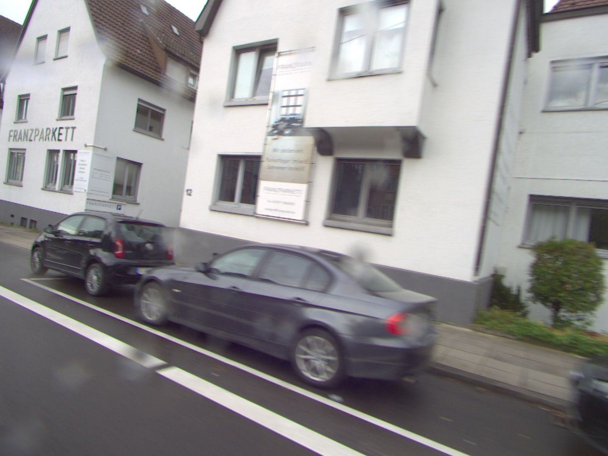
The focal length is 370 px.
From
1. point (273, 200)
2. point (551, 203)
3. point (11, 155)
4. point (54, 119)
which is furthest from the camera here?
point (11, 155)

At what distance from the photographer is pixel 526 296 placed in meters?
11.4

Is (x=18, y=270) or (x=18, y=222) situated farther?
(x=18, y=222)

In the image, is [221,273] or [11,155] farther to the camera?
[11,155]

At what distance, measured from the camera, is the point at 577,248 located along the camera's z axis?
875 centimetres

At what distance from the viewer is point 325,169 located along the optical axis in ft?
31.4

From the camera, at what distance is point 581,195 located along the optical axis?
1091 centimetres

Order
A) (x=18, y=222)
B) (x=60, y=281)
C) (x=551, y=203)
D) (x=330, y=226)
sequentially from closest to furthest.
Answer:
(x=60, y=281) → (x=330, y=226) → (x=551, y=203) → (x=18, y=222)

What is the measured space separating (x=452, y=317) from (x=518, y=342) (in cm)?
119

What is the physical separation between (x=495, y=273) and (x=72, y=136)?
17356 mm

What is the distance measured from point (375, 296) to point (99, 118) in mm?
15680

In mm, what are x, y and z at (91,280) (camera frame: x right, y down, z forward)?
(-3901, 921, 6703)

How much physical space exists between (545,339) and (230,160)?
29.4 feet

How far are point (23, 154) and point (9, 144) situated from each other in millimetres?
1522

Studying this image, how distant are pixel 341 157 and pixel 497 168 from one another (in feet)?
11.3

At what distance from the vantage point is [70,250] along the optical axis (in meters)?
7.13

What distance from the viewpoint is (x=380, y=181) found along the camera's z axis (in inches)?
512

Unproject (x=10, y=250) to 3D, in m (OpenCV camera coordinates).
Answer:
(-9.15, 0.68, 11.33)

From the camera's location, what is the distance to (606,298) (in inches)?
412

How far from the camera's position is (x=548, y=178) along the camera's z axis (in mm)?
11348

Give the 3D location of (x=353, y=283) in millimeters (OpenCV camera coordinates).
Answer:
(521, 570, 4020)

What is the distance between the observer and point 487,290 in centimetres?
883

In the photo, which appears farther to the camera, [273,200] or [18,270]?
[273,200]
